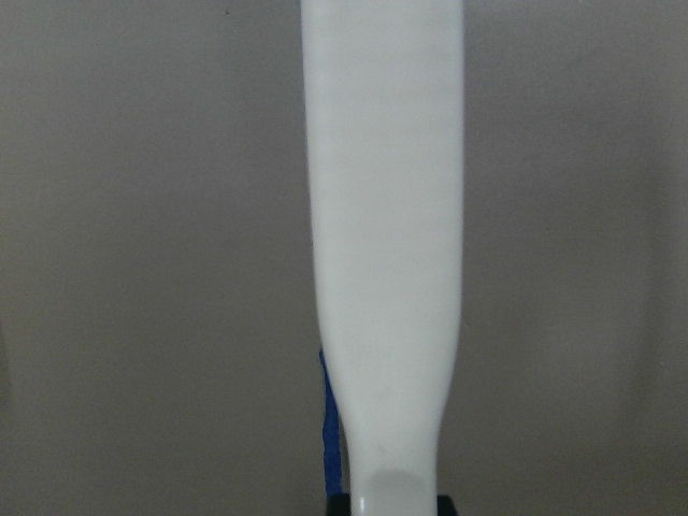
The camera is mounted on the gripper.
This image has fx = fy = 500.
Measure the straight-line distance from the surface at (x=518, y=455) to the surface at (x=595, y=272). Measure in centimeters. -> 10.8 centimeters
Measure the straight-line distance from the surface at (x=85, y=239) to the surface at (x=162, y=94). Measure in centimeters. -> 9.8 centimeters
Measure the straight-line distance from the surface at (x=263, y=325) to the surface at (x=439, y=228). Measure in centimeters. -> 19.4 centimeters
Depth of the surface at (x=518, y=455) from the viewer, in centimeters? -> 27.5 centimeters
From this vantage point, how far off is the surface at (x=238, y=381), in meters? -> 0.293 meters
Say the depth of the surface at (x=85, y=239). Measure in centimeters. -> 29.7 centimeters
